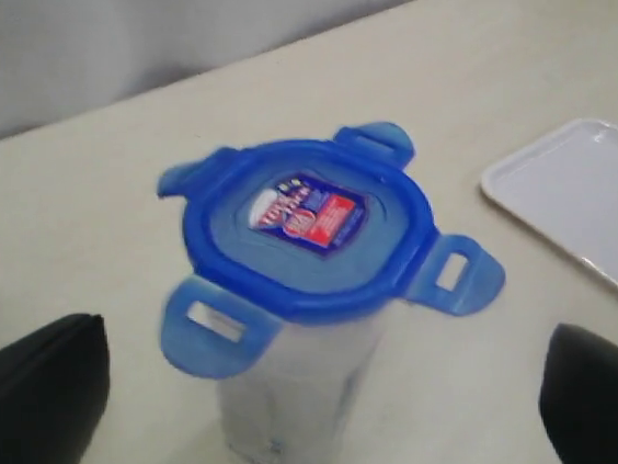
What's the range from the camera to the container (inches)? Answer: 6.8
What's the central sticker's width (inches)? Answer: 1.5
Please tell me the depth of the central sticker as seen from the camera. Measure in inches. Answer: 7.1
